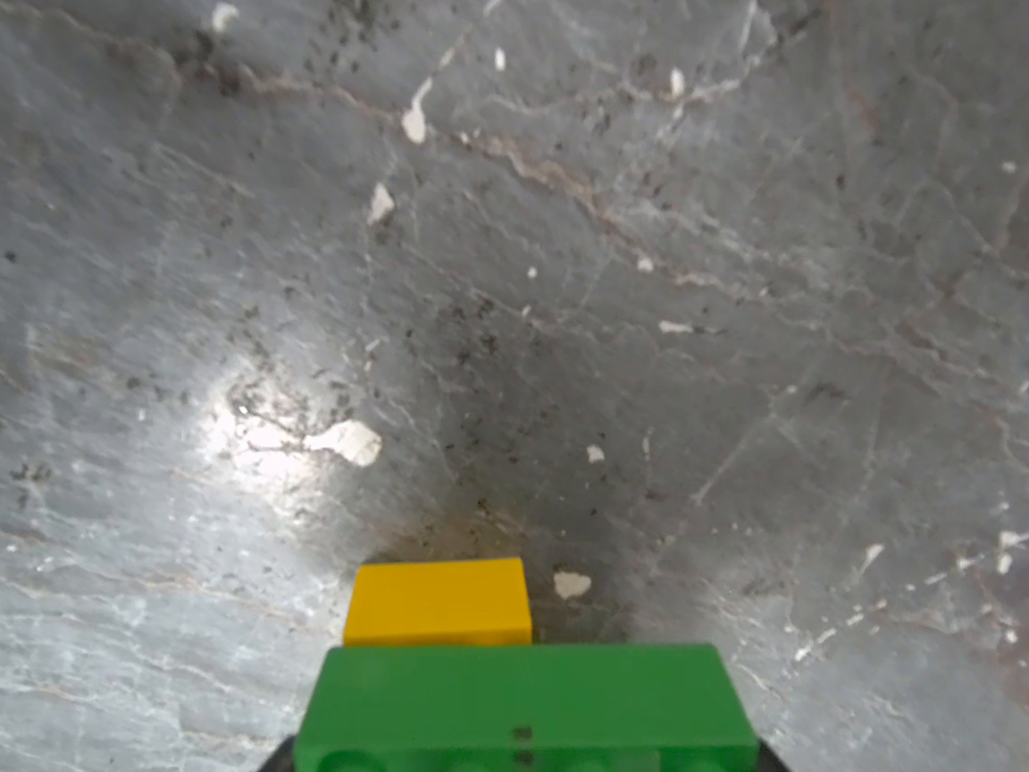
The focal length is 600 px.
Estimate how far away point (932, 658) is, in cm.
14.1
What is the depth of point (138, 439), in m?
0.104
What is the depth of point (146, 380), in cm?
10.0
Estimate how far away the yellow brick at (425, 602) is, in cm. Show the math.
Actual size: about 3.3 cm
Edge pixels: (350, 603), (527, 601)
Apparent size = sqrt((527 - 350)^2 + (603 - 601)^2) = 177 px
Depth = focal length * actual size / apparent size = 600 * 3.3 / 177 = 11.2 cm
